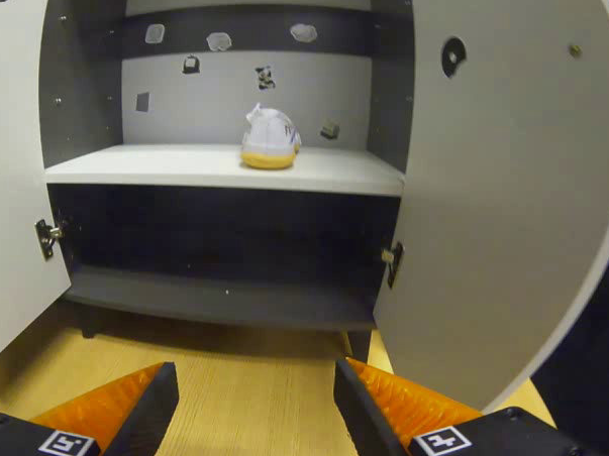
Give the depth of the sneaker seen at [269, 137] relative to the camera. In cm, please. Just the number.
35.6
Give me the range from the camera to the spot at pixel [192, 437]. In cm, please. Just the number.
31.3
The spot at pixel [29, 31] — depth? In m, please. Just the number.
0.207
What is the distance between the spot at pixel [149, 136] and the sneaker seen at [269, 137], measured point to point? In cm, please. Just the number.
35.6
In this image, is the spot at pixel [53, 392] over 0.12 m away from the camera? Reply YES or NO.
YES
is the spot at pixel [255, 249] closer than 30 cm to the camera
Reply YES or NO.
NO
